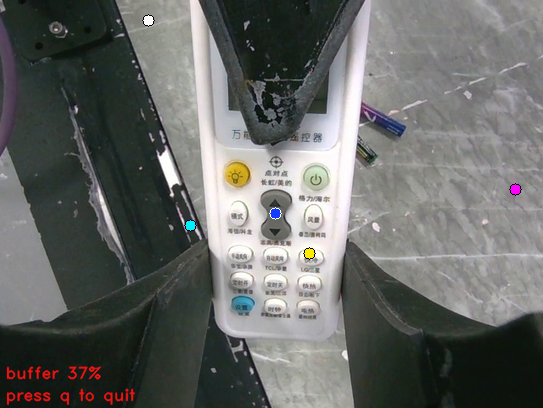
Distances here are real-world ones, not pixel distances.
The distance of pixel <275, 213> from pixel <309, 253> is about 1.9 centimetres.
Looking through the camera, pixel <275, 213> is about 12.0 centimetres away.
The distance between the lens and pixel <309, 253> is 12.6 centimetres.
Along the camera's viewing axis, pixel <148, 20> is 31.5 centimetres out.
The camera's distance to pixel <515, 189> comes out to 30.5 centimetres.
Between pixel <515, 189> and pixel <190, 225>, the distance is 27.8 centimetres.
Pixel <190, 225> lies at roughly 30.2 centimetres from the camera.
